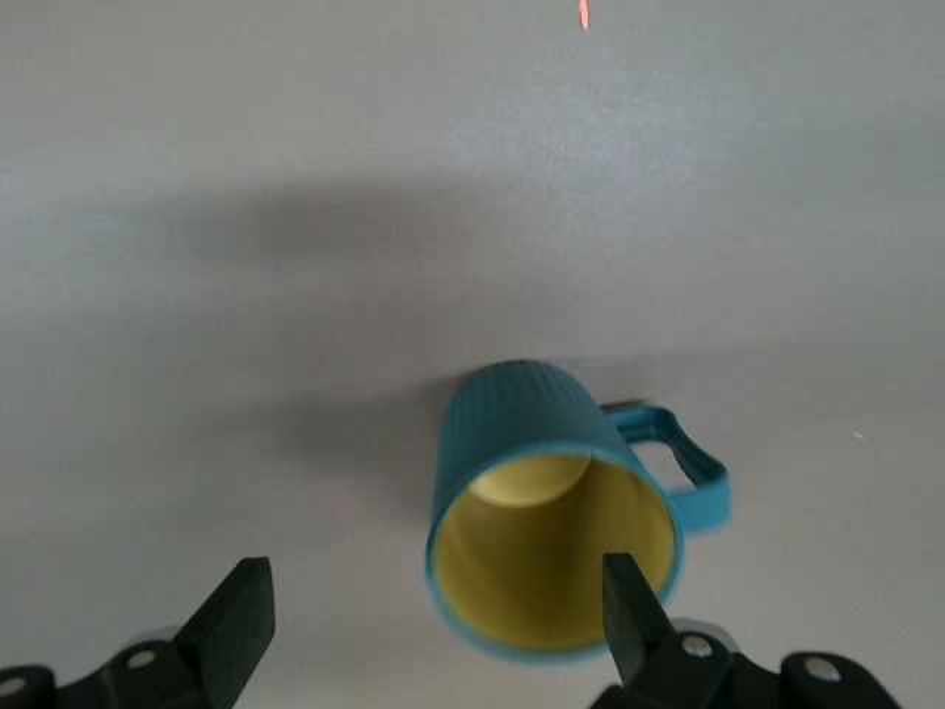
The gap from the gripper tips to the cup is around 4 inches.
